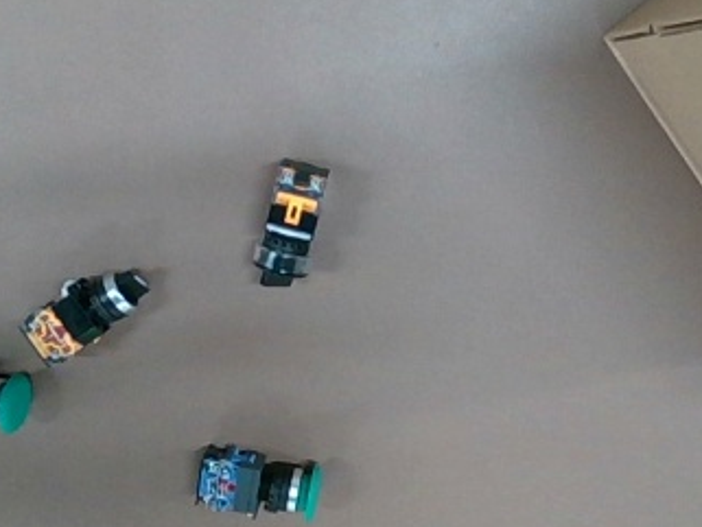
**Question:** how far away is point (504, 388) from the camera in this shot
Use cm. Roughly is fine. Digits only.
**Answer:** 56

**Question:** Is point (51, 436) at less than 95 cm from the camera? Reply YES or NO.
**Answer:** YES.

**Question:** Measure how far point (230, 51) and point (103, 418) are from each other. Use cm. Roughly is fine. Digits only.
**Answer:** 25

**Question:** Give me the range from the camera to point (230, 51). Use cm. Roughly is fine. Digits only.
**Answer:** 52

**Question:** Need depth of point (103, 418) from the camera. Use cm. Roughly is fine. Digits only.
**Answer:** 56

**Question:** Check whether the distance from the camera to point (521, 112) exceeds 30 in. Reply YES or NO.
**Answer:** NO.

